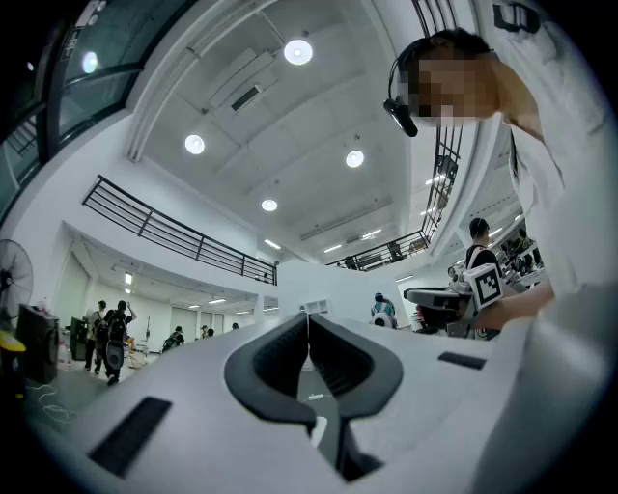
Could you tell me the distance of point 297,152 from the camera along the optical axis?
3.988 meters

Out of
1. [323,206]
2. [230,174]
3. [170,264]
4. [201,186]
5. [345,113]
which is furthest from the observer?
[323,206]

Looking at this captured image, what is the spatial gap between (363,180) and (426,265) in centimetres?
380.9

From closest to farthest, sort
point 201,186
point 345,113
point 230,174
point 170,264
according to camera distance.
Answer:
1. point 170,264
2. point 345,113
3. point 201,186
4. point 230,174

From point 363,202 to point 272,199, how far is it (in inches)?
142.05

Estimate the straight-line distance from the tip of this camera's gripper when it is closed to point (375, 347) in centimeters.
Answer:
5.7

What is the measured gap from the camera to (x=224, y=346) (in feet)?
0.202

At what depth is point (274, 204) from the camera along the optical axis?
4590 millimetres

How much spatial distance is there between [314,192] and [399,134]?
334.8 centimetres

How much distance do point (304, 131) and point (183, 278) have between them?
16.081ft

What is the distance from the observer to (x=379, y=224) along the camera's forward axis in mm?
6641

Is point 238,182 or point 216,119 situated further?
point 238,182

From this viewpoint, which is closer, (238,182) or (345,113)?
(345,113)

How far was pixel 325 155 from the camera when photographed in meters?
4.123

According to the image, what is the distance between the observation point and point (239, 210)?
15.613 feet

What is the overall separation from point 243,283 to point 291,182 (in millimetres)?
3565

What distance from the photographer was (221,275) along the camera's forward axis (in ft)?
11.388

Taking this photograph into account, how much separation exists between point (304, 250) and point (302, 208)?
7.791 feet

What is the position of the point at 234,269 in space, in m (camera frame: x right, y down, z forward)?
(-2.126, 0.749, 4.021)

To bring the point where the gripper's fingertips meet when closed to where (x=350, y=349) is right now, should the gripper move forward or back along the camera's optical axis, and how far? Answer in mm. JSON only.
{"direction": "back", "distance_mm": 42}

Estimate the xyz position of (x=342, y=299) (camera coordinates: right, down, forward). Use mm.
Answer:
(987, 1530, 3832)

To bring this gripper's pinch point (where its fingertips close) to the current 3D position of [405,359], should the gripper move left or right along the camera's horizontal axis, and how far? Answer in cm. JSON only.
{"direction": "right", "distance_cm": 3.5}

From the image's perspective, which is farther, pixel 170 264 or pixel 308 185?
pixel 308 185

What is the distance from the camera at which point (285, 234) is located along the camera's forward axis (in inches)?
253.05

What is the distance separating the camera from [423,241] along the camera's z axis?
4.470 m

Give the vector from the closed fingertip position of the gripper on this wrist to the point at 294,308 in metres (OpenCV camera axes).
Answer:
(-0.358, 1.902, 4.130)

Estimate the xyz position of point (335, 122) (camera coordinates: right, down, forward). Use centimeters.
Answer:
(81.3, -342.8, 335.1)
